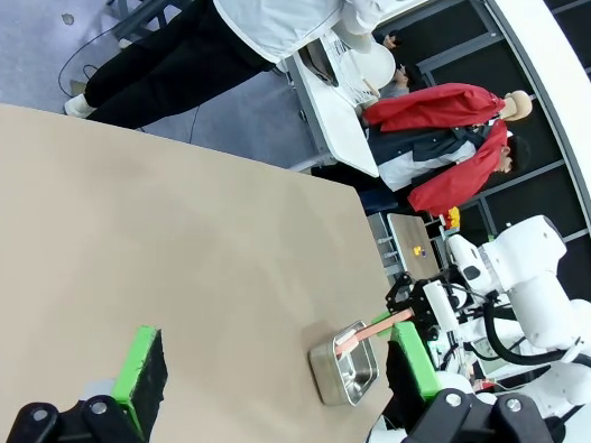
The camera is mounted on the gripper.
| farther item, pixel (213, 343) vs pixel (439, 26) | pixel (439, 26) |
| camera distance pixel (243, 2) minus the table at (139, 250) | 0.45 m |
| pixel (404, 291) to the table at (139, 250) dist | 0.44 m |
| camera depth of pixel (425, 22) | 4.34 m |
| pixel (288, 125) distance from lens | 3.29 m |
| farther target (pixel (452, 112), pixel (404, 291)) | pixel (452, 112) |
